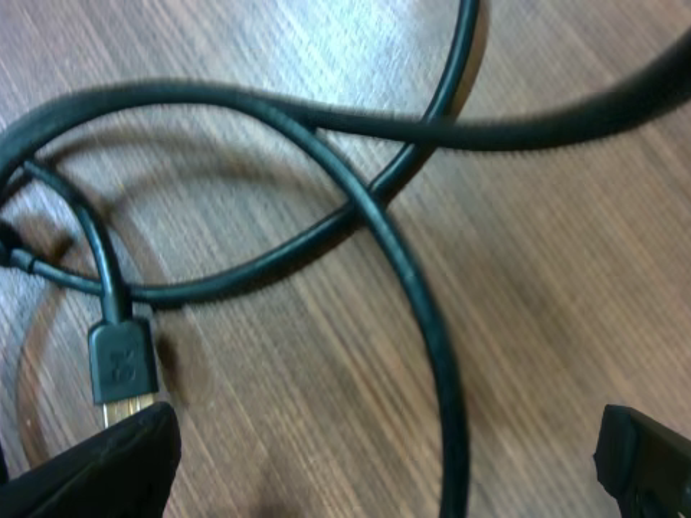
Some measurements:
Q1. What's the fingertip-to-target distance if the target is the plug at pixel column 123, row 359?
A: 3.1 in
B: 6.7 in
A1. A

